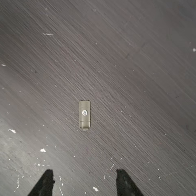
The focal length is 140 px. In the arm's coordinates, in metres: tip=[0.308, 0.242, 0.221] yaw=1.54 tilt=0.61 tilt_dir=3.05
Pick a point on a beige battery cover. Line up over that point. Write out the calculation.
Beige battery cover: at (84, 114)
Spot straight below the gripper: (80, 137)
Error right in the picture ≈ 0.011 m
Error up in the picture ≈ 0.045 m
Picture right, in the arm's axes = (cos(yaw), sin(yaw)) = (cos(1.54), sin(1.54)) = (0.031, 1.000)
Picture up, in the arm's axes = (-sin(yaw), cos(yaw)) = (-1.000, 0.031)
Move = error right × picture right + error up × picture up = 0.011 × (0.031, 1.000) + 0.045 × (-1.000, 0.031) = (-0.045, 0.012) m
Goal = tip + move = (0.308, 0.242) + (-0.045, 0.012) = (0.263, 0.254) m
Distance to move = √((-0.045)² + 0.012²) = 0.047 m
Lined up to begin with (within 0.02 m)? 0.047 ≥ 0.02, so no
